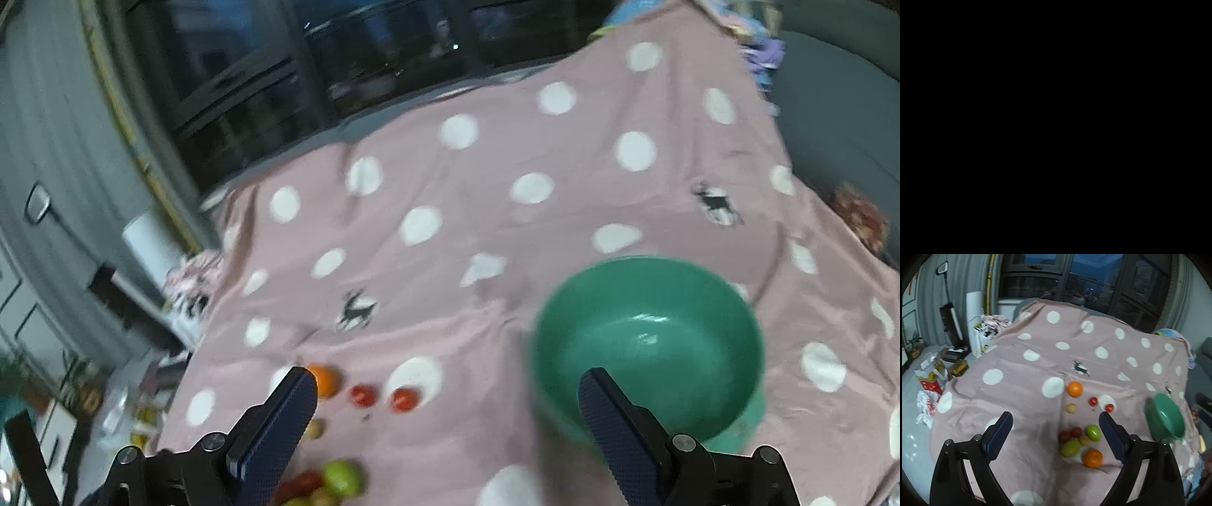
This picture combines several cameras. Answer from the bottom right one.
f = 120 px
From the pink polka-dot cloth @ <1022, 401> to the green apple @ <1092, 432> it is 191 mm.
Between the green apple @ <1092, 432> and the small yellow fruit @ <1070, 408>, the one closer to the camera is the green apple.
The z-distance from the camera to the pink polka-dot cloth @ <1022, 401> is 300 mm.
Seen from the camera, of the spot at <1108, 460> and the spot at <1051, 289> the further one is the spot at <1051, 289>.
From the lens, the spot at <1060, 412> is about 267 mm away.
Looking through the camera, the spot at <1010, 347> is about 465 mm away.
The spot at <1139, 416> is at a depth of 302 mm.
